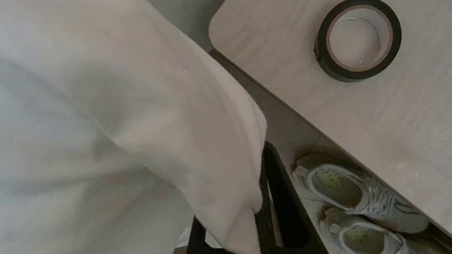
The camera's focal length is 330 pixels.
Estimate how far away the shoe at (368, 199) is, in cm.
81.4
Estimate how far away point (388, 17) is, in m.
0.273
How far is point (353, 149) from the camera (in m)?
0.286
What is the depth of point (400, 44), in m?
0.273
